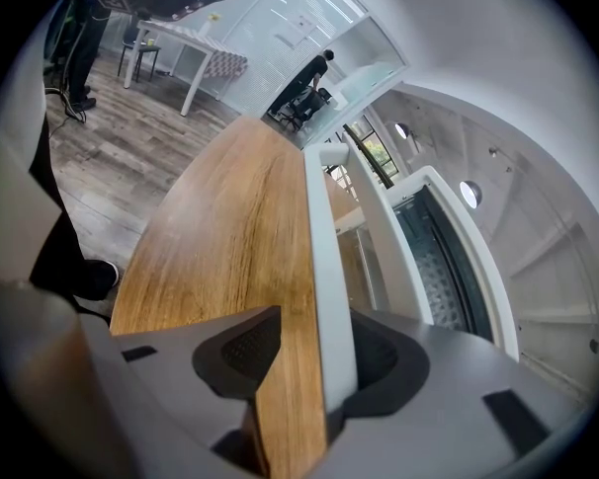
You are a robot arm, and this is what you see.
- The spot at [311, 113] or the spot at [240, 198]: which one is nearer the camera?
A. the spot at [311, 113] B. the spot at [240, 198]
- B.
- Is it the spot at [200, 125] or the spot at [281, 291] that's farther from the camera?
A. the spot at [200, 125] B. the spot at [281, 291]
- A.
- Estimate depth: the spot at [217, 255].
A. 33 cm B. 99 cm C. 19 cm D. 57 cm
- C.
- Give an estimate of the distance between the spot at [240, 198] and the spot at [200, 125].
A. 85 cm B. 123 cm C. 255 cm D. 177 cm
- D.
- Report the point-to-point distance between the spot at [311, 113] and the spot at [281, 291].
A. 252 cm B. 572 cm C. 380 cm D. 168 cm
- C.
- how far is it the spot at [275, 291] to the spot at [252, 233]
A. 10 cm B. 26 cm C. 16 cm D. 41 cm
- A.
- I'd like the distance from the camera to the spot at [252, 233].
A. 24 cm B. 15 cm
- A.
